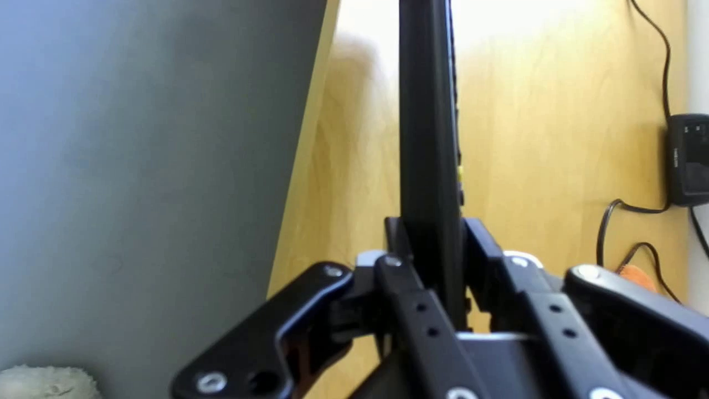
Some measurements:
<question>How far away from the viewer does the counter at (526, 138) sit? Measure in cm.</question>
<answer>~33.1 cm</answer>
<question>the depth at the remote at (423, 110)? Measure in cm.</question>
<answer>~15.1 cm</answer>
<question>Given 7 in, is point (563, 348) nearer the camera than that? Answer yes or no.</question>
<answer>yes</answer>
